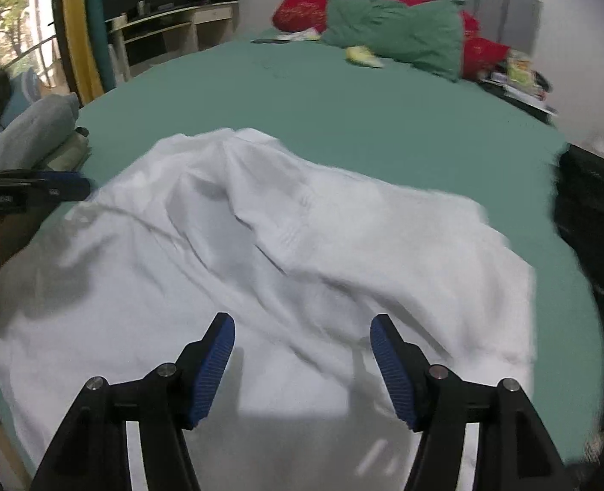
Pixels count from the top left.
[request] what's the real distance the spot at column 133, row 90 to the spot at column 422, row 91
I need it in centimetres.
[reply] ~68.3 centimetres
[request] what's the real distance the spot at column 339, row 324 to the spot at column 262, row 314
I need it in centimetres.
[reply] ~4.5 centimetres
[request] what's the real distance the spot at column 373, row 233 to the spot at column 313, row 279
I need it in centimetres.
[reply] ~5.5 centimetres
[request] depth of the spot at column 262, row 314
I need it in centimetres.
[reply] ~14.7 centimetres
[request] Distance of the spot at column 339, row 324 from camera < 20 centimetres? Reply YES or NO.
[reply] YES
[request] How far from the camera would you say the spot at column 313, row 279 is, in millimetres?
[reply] ~161 millimetres
